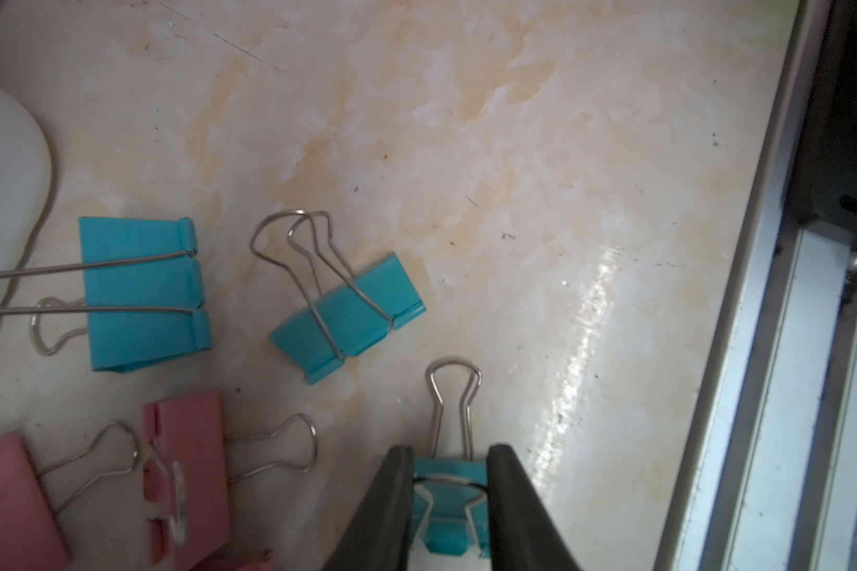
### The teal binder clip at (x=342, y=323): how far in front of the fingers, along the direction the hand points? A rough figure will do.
4 cm.

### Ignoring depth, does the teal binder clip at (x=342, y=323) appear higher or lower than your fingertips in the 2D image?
Higher.

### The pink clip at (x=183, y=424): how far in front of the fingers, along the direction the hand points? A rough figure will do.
2 cm.

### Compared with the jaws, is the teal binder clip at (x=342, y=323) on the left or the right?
Left.

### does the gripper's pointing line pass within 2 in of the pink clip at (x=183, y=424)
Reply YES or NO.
NO.

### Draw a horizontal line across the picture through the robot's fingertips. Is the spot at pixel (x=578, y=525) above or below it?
Below.

